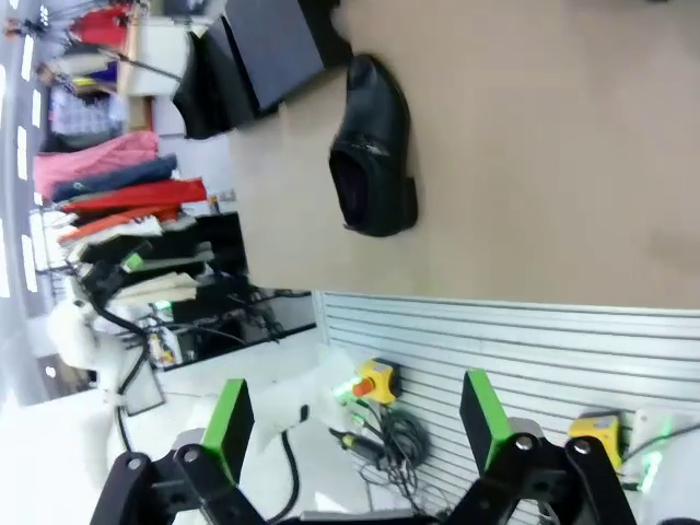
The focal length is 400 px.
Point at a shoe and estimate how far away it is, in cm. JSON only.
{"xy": [375, 190], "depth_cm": 47.9}
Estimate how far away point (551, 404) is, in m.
0.564
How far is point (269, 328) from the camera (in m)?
3.148
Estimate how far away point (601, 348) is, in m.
0.484
